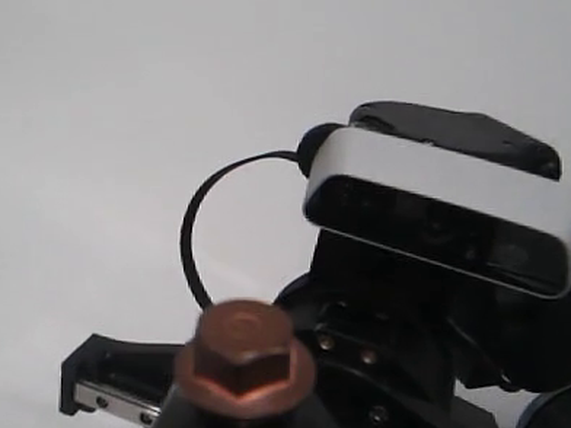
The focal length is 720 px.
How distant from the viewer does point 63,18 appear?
74.9 cm

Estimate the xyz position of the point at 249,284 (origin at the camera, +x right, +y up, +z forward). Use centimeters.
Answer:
(-4.0, -7.9, 79.9)

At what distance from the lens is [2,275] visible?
577 millimetres

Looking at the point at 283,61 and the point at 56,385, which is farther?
the point at 283,61

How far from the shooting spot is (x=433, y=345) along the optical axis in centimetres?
24.3

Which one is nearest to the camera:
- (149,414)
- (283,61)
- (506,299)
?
(149,414)

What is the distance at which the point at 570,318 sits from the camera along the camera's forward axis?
29.8 cm

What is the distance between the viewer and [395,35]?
724mm

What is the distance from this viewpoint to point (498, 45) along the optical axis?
0.718m

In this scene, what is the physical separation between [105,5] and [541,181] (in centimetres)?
64.0

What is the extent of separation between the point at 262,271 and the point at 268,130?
0.524ft

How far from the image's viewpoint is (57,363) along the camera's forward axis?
505mm

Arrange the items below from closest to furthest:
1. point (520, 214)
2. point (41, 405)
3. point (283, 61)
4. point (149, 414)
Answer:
point (520, 214)
point (149, 414)
point (41, 405)
point (283, 61)

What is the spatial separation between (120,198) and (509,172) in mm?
656

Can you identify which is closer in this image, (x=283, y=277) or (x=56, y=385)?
(x=56, y=385)

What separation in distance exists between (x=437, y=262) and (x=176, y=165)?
1.986ft

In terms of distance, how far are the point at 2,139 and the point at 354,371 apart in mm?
697

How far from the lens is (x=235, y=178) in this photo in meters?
0.780

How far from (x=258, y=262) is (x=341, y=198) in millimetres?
613

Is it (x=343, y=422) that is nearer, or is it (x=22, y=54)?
(x=343, y=422)

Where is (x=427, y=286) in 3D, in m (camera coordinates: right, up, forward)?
(0.046, -0.024, 0.239)

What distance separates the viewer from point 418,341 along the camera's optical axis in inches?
9.18

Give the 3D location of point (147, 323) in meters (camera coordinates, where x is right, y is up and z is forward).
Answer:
(-0.120, -0.096, 0.618)
